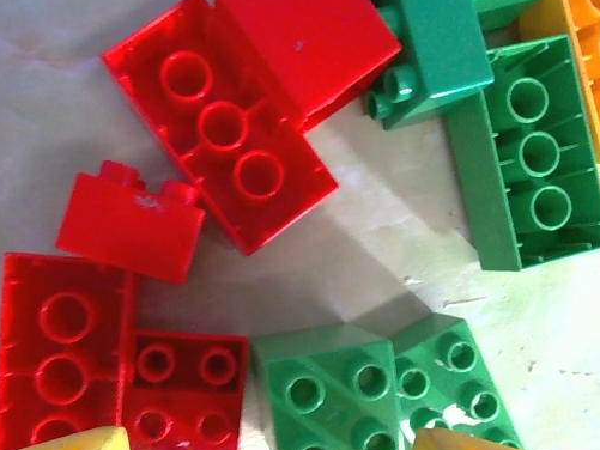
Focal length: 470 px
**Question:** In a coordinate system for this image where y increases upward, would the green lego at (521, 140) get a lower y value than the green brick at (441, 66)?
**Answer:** yes

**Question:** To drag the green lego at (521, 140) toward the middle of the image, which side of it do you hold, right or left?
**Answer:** left

